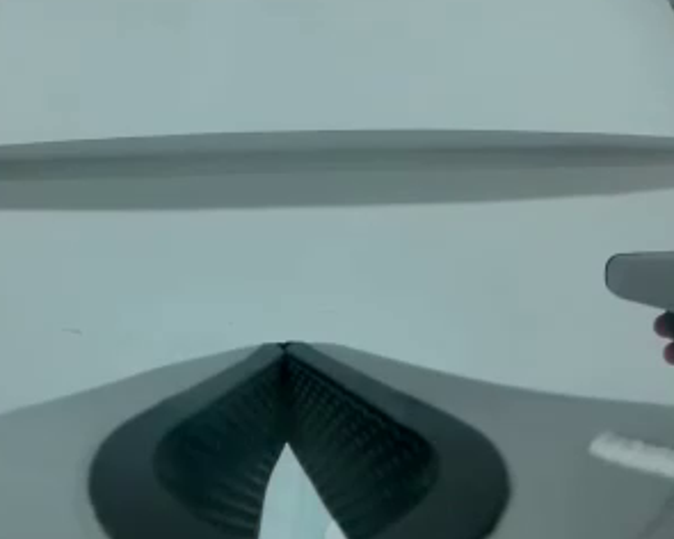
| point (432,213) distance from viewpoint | 0.97m |
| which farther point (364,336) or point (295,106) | Point (364,336) |
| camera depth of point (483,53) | 0.83m |
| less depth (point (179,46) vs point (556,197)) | Point (179,46) |
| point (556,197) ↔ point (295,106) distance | 0.87m |
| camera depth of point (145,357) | 0.84m |
